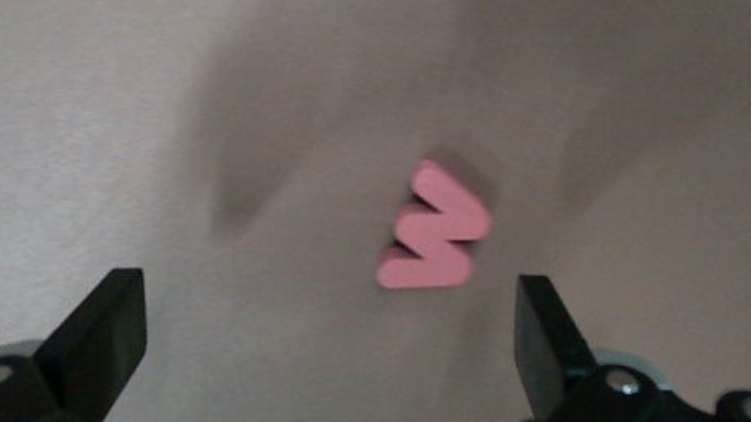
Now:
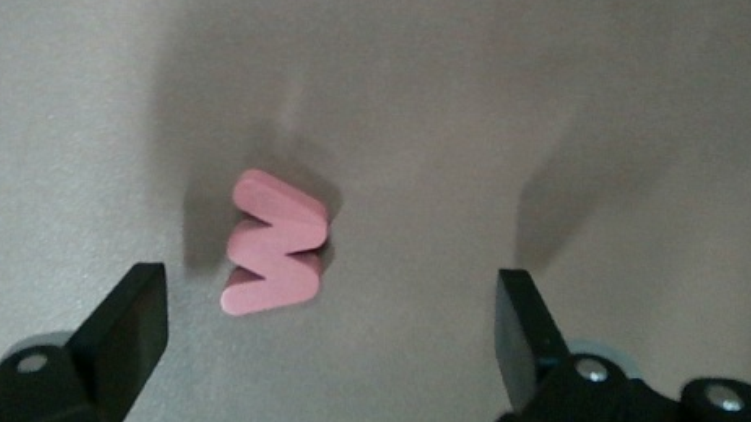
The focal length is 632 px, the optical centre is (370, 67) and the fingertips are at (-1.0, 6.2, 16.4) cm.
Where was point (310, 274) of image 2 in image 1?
[465, 262]
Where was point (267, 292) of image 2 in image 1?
[423, 272]
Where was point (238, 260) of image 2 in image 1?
[402, 238]
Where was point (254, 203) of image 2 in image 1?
[430, 190]
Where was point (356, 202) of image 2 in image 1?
[511, 205]
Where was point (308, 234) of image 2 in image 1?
[470, 226]
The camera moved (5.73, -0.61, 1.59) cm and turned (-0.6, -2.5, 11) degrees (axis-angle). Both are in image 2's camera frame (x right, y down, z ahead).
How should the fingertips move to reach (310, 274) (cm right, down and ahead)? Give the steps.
In image 1: (465, 262)
Lens distortion: small
With the camera's turn undone = (465, 262) rotated by (0.6, 2.5, -11) degrees = (528, 232)
Parallax in x = 528 - 310 = 218 px
Pixels from centre = 528 - 370 = 158 px
Depth = (focal length * move right - pixels from centre * move ahead) / parallax = (632 * 5.73 - 158 * 1.59) / 218 = (3621.36 - 251.22) / 218 = 3370.14 / 218 = 15.5 cm
Right of the camera = (x - centre x) * depth / focal length = (310 - 370) * 15.5 / 632 = -1.5 cm
Down from the camera = (y - centre y) * depth / focal length = (274 - 67) * 15.5 / 632 = 5.1 cm
Offset = (right, down, depth) - fingertips = (-1.5, 5.1, 15.5) - (-1.0, 6.2, 16.4) = (-0.5, -1.1, -0.9) cm
Would the fingertips close on that exact spot? maybe
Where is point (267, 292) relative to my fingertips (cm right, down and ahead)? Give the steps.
In image 1: (423, 272)
Lens distortion: small
With the camera's turn undone = (423, 272) rotated by (0.6, 2.5, -11) degrees = (488, 249)
Parallax in x = 488 - 267 = 221 px
Pixels from centre = 488 - 370 = 118 px
Depth = (focal length * move right - pixels from centre * move ahead) / parallax = (632 * 5.73 - 118 * 1.59) / 221 = (3621.36 - 187.62) / 221 = 3433.74 / 221 = 15.5 cm
Right of the camera = (x - centre x) * depth / focal length = (267 - 370) * 15.5 / 632 = -2.5 cm
Down from the camera = (y - centre y) * depth / focal length = (292 - 67) * 15.5 / 632 = 5.5 cm
Offset = (right, down, depth) - fingertips = (-2.5, 5.5, 15.5) - (-1.0, 6.2, 16.4) = (-1.5, -0.7, -0.9) cm
Would the fingertips close on that exact spot? yes
